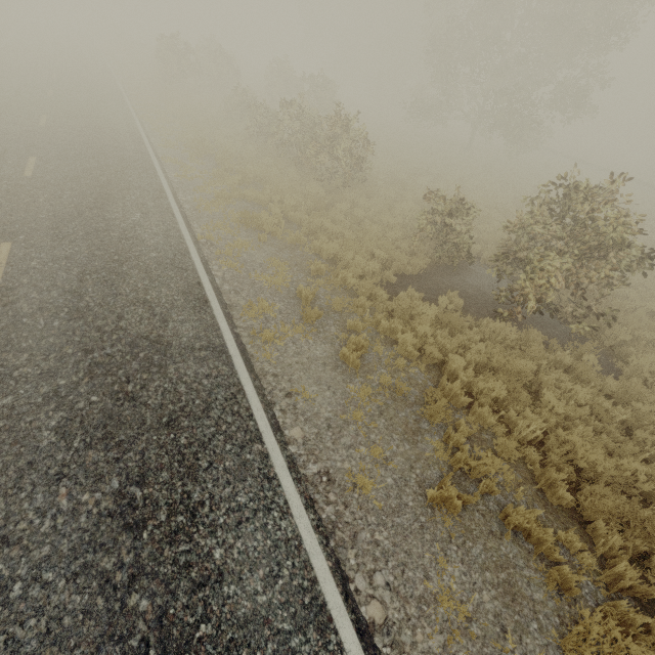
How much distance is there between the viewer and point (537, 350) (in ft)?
24.4

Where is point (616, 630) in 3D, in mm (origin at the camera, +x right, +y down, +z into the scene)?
(3035, 3185, 3438)

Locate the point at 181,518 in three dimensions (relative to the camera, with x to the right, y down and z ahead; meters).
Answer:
(-1.69, 2.22, 3.80)

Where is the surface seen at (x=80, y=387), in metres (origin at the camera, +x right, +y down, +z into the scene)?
(-3.60, 0.87, 4.77)

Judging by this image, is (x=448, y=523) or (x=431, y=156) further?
(x=431, y=156)

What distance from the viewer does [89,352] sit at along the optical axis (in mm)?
5270

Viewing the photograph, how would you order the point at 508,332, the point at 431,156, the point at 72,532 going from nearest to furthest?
1. the point at 72,532
2. the point at 508,332
3. the point at 431,156

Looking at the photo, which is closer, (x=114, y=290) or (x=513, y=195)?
(x=114, y=290)

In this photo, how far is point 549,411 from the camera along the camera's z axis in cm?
661

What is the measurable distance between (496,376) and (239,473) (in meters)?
5.12

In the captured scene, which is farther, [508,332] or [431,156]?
[431,156]

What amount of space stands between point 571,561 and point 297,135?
54.7 feet

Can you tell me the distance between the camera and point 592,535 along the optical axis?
16.2 ft

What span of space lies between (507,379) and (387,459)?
311 cm

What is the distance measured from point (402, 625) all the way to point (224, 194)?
11995 millimetres

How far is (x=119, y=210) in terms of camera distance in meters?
9.09

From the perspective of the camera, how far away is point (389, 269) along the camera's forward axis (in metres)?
10.4

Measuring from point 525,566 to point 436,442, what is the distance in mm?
1849

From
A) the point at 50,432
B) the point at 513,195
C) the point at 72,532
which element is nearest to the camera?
the point at 72,532

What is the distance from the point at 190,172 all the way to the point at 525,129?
22.8 m

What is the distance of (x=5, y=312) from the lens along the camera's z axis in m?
5.55

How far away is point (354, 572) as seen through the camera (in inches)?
153
